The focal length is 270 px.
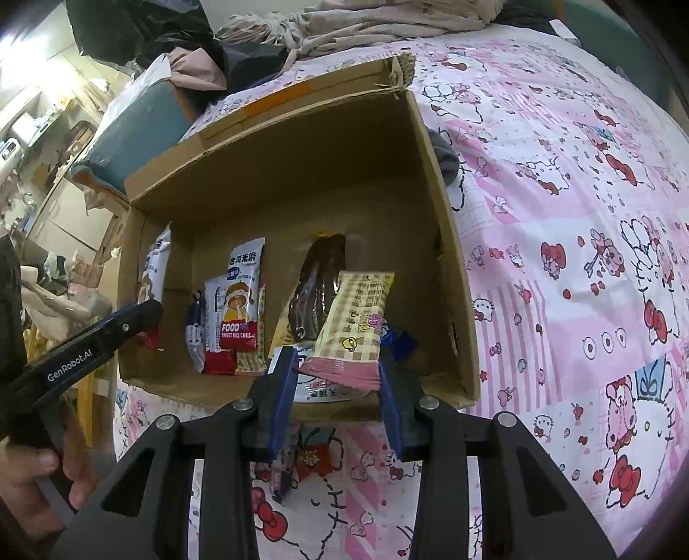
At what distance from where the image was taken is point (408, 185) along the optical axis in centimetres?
22.0

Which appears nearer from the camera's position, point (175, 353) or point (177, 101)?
point (175, 353)

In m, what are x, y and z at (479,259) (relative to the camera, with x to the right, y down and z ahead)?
(0.125, -0.023, 0.202)

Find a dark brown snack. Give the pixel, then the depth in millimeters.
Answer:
(318,284), 192 millimeters

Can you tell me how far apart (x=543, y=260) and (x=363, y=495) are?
243mm

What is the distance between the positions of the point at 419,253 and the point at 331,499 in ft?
0.720

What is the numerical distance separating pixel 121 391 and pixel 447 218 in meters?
0.482

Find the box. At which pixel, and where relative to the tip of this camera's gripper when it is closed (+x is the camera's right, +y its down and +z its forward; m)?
(359, 197), offset (0.023, -0.118, 0.106)

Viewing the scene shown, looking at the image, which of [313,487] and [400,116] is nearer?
[400,116]

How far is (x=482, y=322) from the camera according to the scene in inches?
7.29

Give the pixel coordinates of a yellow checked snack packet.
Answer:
(357, 318)

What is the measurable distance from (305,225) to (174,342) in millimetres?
193

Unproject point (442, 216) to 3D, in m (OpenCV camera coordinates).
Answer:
(0.055, -0.035, 0.123)

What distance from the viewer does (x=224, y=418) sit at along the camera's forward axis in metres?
0.069

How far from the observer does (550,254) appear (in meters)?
0.171

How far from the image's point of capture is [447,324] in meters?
0.183

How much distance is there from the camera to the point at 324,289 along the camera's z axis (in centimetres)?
18.8

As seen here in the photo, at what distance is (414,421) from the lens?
7.1cm

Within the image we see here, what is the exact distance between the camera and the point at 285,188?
0.776ft

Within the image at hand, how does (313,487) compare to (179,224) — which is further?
(179,224)
